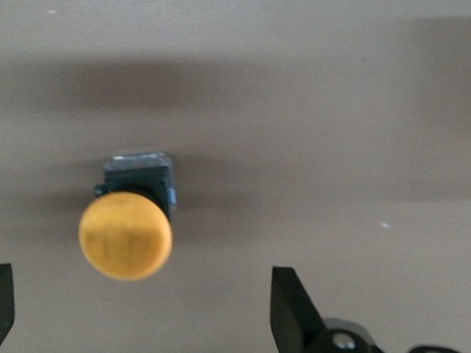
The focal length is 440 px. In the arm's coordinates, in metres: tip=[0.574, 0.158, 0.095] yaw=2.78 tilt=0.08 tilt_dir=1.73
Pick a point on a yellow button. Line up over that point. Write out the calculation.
Yellow button: pixel (125, 233)
Where the gripper would land: (147, 252)
Gap right in the image: about -0.009 m
Gap up in the image: about 0.009 m
Image right, in the arm's axes = (cos(yaw), sin(yaw)) = (cos(2.78), sin(2.78)) = (-0.935, 0.354)
Image up, in the arm's axes = (-sin(yaw), cos(yaw)) = (-0.354, -0.935)
Move = gap right * image right + gap up * image up = -0.009 * (-0.935, 0.354) + 0.009 * (-0.354, -0.935) = (0.005, -0.012) m
New position = tip + move = (0.574, 0.158) + (0.005, -0.012) = (0.579, 0.146) m
Distance to move = sqrt(0.005^2 + (-0.012)^2) = 0.013 m
Lined up to begin with (within 0.02 m)? 0.013 < 0.02, so yes
